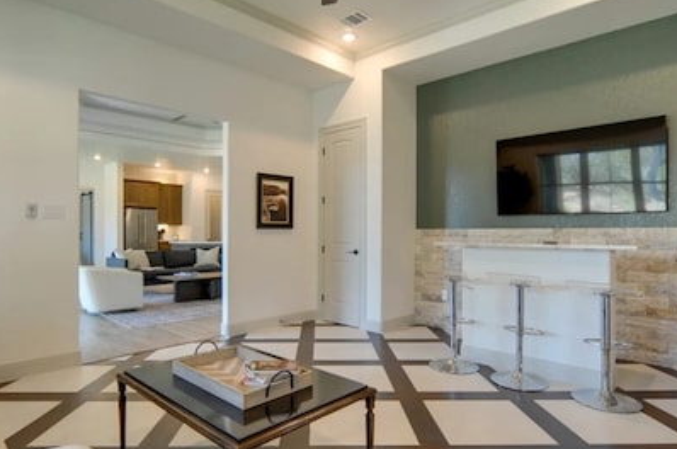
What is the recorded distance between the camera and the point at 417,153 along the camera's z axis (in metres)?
5.30

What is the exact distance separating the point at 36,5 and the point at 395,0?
2957 millimetres

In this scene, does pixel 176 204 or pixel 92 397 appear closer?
pixel 92 397

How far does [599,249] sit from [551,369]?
3.36ft

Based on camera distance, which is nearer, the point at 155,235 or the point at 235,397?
the point at 235,397

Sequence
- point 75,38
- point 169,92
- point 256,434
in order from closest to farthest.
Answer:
1. point 256,434
2. point 75,38
3. point 169,92

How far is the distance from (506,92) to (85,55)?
4086 mm

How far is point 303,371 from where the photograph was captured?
1.85m

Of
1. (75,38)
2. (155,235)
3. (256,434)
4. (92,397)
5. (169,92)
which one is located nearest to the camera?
(256,434)

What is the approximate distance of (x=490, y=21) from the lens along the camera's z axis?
13.1 feet

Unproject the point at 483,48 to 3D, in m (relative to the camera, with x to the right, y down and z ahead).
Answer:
(1.42, -1.74, 4.29)

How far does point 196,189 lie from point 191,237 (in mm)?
1281

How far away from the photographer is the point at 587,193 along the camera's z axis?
13.4ft

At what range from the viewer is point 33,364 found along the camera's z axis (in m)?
3.17

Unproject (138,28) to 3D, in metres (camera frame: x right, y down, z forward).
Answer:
(-1.80, -1.75, 3.71)

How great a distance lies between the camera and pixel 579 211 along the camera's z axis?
4.13 m

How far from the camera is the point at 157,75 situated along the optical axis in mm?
3990

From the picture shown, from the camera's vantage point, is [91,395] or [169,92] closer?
[91,395]

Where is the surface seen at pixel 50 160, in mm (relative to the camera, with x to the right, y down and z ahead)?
(-2343, -514, 3318)

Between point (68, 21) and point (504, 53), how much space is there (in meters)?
4.05

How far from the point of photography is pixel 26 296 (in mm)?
3172

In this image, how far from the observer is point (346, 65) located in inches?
193

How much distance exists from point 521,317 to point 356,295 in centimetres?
213
